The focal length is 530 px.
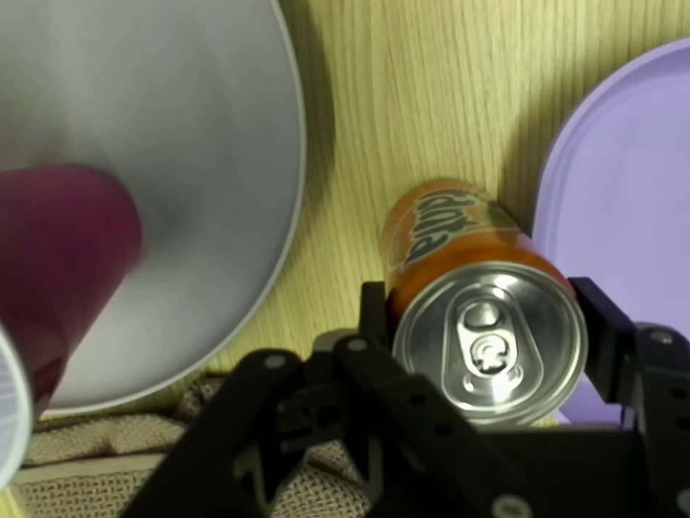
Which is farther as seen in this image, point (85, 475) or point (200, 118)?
point (85, 475)

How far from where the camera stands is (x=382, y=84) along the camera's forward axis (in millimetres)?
218

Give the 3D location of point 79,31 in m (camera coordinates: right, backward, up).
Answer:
(-0.104, -0.214, 0.089)

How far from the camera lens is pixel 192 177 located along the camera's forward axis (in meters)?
0.230

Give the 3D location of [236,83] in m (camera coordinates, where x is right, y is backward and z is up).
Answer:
(-0.043, -0.216, 0.071)

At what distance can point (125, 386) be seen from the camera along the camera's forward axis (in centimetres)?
26.0

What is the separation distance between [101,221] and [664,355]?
7.27 inches

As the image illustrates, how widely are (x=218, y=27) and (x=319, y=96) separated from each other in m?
0.046

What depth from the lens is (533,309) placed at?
0.137 meters

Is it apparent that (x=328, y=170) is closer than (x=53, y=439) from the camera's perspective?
Yes

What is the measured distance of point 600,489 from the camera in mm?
80

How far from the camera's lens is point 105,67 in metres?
0.218

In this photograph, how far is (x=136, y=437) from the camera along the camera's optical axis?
0.265m

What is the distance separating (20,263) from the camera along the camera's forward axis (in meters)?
0.142

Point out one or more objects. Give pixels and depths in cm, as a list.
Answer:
- brown cloth [103, 482]: 27.2 cm

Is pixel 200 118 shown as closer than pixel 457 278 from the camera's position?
No

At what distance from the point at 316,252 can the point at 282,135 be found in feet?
0.178

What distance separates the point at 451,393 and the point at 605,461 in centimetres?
5.9
